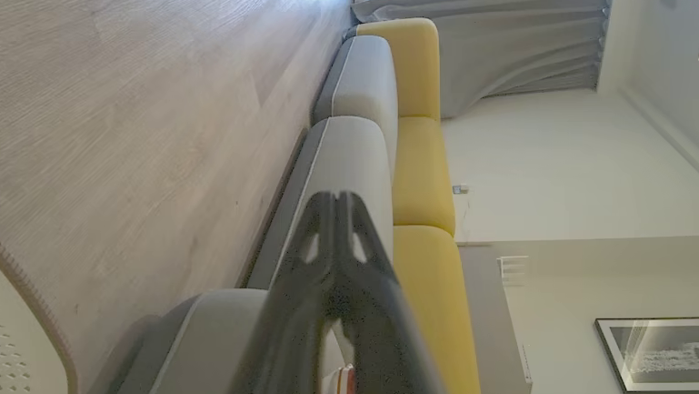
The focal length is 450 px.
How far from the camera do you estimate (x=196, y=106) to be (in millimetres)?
995

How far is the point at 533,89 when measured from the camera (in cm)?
365.2

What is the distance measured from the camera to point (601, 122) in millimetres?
3322

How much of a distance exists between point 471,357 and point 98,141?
140.0cm

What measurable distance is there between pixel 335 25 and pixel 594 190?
6.212 feet

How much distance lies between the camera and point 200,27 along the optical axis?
1014mm

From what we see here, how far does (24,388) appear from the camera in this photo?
0.438 metres

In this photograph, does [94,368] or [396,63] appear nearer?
[94,368]

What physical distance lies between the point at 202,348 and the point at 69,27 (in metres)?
0.511

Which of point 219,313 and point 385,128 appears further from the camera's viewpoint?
point 385,128

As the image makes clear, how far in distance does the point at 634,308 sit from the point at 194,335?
242.1cm

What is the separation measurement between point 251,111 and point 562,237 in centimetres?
187.0

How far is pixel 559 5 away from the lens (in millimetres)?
3363

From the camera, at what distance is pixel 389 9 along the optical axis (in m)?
3.407

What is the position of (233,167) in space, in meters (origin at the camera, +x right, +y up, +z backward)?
(-0.313, 0.080, -1.183)

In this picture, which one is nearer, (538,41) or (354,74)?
(354,74)

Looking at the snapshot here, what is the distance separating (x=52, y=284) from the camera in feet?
1.974

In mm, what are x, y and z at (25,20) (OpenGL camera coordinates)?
(-424, 229, -545)

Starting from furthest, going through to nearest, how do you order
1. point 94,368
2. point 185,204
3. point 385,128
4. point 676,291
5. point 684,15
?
point 684,15 → point 676,291 → point 385,128 → point 185,204 → point 94,368

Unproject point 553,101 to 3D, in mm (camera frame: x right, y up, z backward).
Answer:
(1699, 802, -3649)

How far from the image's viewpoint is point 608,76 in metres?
3.616

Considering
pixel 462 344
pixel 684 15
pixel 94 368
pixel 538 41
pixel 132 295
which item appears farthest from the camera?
pixel 538 41

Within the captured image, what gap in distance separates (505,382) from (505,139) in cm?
194.4
